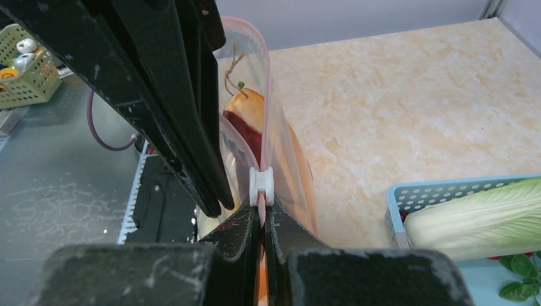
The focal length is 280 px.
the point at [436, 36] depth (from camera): 657 mm
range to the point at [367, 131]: 517 mm
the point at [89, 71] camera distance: 79 mm
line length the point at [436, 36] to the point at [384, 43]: 123 mm
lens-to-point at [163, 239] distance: 440 mm
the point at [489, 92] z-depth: 534 mm
